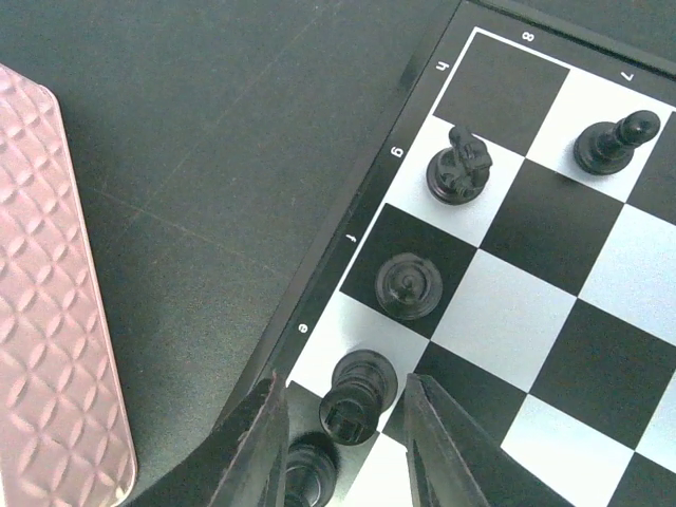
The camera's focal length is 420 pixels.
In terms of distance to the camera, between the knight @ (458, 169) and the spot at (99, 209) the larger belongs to the spot at (99, 209).
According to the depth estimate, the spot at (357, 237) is 13.1 cm from the camera.
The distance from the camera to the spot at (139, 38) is 16.7 cm.
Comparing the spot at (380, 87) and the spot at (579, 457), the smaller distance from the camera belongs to the spot at (579, 457).
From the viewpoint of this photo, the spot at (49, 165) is 15.3 cm away.
